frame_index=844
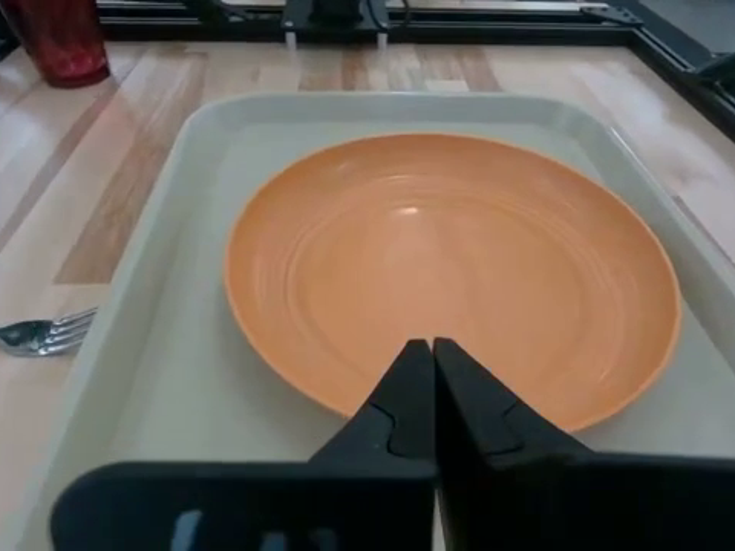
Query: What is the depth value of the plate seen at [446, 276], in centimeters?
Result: 30.8cm
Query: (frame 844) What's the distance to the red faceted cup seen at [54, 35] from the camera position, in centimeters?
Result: 47.1cm
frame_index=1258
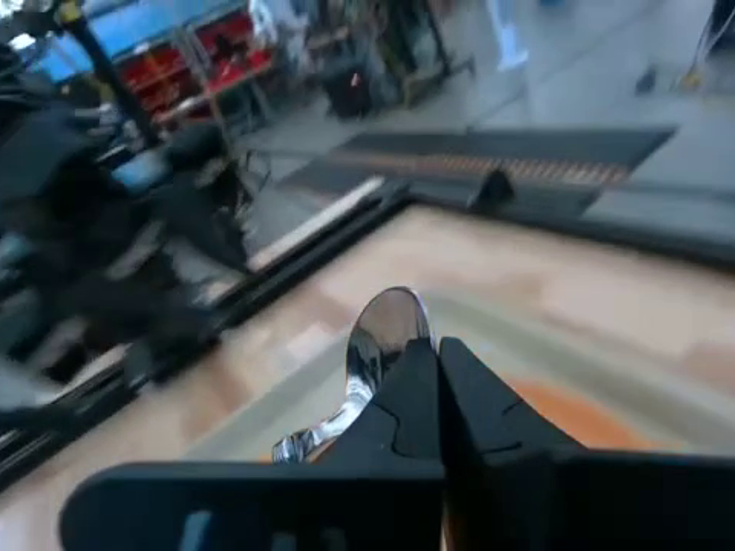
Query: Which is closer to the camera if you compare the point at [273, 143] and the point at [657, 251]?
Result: the point at [657, 251]
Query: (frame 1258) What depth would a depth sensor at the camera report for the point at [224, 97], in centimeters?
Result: 518.0cm
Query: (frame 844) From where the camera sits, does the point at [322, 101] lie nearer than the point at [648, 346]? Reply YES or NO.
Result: NO
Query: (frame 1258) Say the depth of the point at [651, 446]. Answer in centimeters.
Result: 28.8cm
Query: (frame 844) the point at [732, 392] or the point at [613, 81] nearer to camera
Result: the point at [732, 392]
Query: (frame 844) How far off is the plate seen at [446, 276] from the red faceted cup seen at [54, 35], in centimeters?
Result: 43.8cm
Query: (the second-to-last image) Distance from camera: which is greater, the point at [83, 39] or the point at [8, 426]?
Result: the point at [83, 39]
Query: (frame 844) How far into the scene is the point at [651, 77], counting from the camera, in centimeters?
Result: 54.2cm
